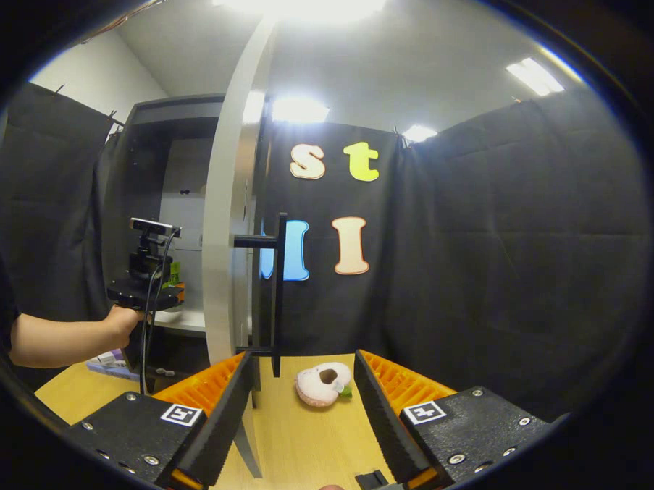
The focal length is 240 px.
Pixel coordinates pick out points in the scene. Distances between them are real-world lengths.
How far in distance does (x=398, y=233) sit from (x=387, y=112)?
1453 mm

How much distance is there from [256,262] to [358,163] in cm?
95.8

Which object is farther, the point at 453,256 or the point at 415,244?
the point at 415,244

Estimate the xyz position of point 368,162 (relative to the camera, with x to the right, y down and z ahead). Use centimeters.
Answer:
(23.5, -51.2, 118.7)

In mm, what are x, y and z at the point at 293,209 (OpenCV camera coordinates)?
(-148, -182, 1025)

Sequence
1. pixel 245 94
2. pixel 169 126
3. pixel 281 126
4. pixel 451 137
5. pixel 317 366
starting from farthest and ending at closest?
pixel 281 126 > pixel 451 137 > pixel 317 366 > pixel 169 126 > pixel 245 94

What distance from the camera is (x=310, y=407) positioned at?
0.506 meters

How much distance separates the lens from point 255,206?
1.412ft

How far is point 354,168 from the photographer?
1.159 meters

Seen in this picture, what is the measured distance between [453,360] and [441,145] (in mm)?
1077

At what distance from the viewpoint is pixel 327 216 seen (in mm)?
1063

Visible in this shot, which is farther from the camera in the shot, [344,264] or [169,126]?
[344,264]

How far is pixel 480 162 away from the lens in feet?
2.426

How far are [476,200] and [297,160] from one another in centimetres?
85.3

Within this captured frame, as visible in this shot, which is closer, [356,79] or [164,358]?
[164,358]

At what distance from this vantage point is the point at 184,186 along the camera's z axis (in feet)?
1.940

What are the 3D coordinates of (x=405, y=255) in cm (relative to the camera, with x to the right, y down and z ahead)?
(37.7, 5.6, 105.9)

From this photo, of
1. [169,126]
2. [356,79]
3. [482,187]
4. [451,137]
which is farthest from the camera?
[356,79]

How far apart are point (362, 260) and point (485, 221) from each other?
0.586m

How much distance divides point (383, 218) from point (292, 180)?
48.8cm

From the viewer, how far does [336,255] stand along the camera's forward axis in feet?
3.415

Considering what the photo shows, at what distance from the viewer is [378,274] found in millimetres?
1079

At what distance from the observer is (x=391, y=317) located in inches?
41.11
